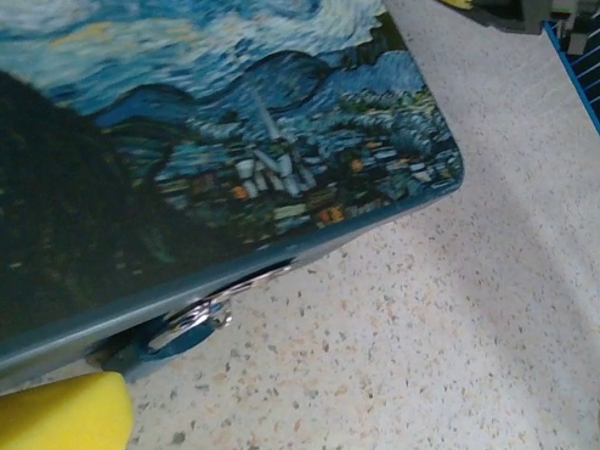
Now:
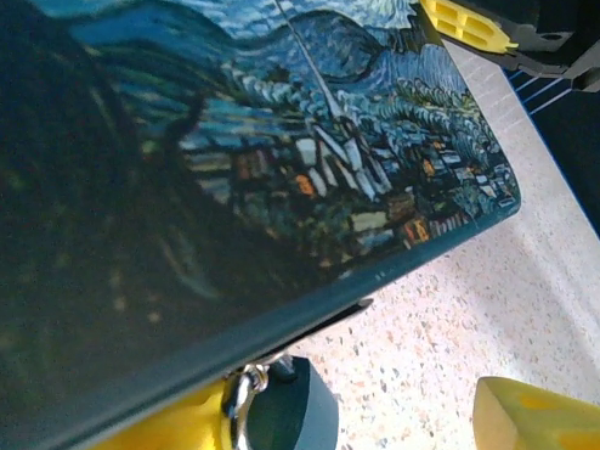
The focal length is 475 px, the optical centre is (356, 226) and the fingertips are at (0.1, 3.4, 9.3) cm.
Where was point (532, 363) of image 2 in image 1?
[517, 350]
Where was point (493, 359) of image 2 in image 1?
[466, 340]
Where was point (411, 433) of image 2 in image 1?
[347, 391]
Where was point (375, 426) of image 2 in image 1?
[308, 378]
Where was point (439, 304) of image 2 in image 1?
[409, 282]
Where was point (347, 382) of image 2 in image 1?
[286, 337]
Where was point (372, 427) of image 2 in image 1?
[304, 379]
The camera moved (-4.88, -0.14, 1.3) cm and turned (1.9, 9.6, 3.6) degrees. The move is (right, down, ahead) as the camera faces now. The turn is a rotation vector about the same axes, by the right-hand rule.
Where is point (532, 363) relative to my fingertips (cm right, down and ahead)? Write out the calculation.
In image 1: (517, 350)
Lens distortion: small
Corrected for the turn = (517, 350) rotated by (-1.9, -9.6, -3.6) degrees = (441, 354)
Parallax in x = 441 - 532 = -91 px
Pixels from centre = 441 - 356 = 85 px
Depth = (focal length * move right - pixels from centre * move ahead) / parallax = (475 * (-4.88) - 85 * 1.3) / (-91) = (-2318 - 110.5) / (-91) = -2428.5 / (-91) = 26.7 cm
Right of the camera = (x - centre x) * depth / focal length = (532 - 356) * 26.7 / 475 = 9.9 cm
Down from the camera = (y - centre y) * depth / focal length = (363 - 226) * 26.7 / 475 = 7.7 cm
Offset = (right, down, depth) - fingertips = (9.9, 7.7, 26.7) - (0.1, 3.4, 9.3) = (9.8, 4.3, 17.4) cm
Would the fingertips close on that exact spot? no
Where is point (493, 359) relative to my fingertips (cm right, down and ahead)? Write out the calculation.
In image 1: (466, 340)
Lens distortion: small
Corrected for the turn = (466, 340) rotated by (-1.9, -9.6, -3.6) degrees = (392, 349)
Parallax in x = 392 - 493 = -101 px
Pixels from centre = 392 - 356 = 36 px
Depth = (focal length * move right - pixels from centre * move ahead) / parallax = (475 * (-4.88) - 36 * 1.3) / (-101) = (-2318 - 46.8) / (-101) = -2364.8 / (-101) = 23.4 cm
Right of the camera = (x - centre x) * depth / focal length = (493 - 356) * 23.4 / 475 = 6.7 cm
Down from the camera = (y - centre y) * depth / focal length = (359 - 226) * 23.4 / 475 = 6.6 cm
Offset = (right, down, depth) - fingertips = (6.7, 6.6, 23.4) - (0.1, 3.4, 9.3) = (6.6, 3.2, 14.1) cm
Would the fingertips close on that exact spot? no
